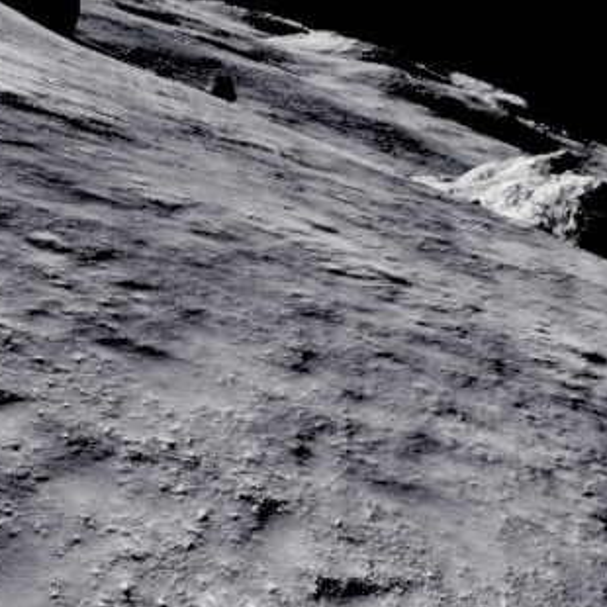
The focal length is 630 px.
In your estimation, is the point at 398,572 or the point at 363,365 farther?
the point at 363,365

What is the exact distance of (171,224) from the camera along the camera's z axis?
14.3 m

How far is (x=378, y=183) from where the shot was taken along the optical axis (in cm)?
3067

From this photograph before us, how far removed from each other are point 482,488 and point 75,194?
951 centimetres

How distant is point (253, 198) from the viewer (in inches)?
763

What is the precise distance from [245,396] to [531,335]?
11307 millimetres

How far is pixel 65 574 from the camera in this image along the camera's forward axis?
5.65 meters

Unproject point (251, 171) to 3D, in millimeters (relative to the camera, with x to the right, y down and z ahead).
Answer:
(-1907, -4881, 22548)

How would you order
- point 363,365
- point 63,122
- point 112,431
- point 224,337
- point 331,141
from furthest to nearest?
point 331,141, point 63,122, point 363,365, point 224,337, point 112,431

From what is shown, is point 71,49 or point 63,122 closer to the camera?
point 63,122

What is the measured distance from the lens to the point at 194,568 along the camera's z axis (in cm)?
643

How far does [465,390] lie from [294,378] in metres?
4.16

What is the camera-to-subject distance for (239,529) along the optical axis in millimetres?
7152

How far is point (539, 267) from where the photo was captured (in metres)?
27.2

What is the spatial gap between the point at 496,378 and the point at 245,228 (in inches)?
263

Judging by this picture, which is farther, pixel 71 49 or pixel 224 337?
pixel 71 49

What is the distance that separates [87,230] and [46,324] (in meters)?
3.83

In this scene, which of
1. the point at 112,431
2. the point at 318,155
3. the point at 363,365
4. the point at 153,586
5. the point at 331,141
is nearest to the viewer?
the point at 153,586

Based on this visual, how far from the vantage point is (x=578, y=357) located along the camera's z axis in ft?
60.5

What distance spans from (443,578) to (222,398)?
10.8 ft

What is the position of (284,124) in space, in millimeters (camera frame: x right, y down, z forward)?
(-2244, -21970, 74735)

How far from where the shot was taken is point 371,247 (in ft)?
65.2

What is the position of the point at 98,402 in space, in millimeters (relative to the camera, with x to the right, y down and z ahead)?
(-2534, 1190, 7739)
